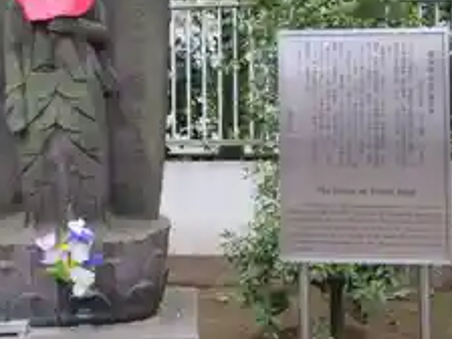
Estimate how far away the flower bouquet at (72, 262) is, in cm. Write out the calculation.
Edges: (54, 231), (88, 295)
True span ≈ 27.1 cm
Apparent span = √((88 - 54)² + (295 - 231)²) = 72 px
Focal length ≈ 850 px
Distance = focal length × true span / apparent span = 850 × 27.1 / 72 = 319.9 cm
